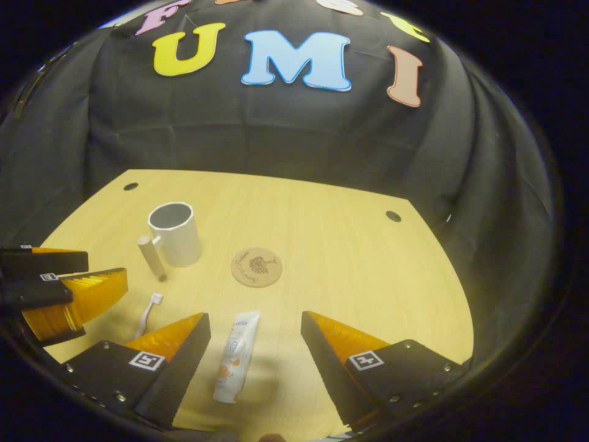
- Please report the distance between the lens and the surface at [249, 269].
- about 0.347 meters
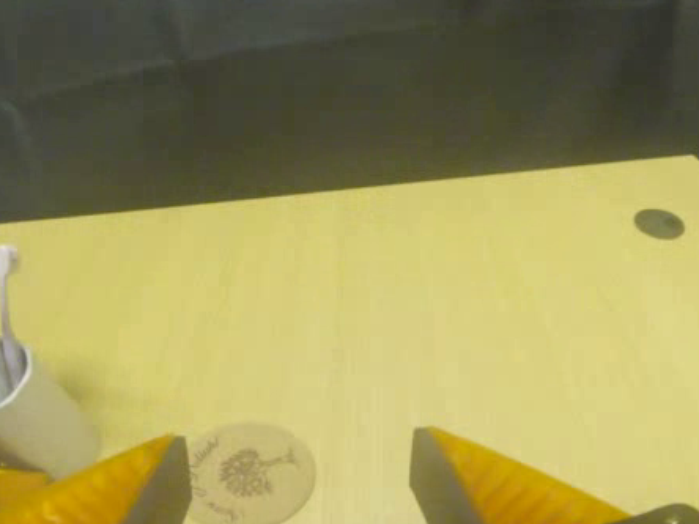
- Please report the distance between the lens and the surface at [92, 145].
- about 0.698 meters
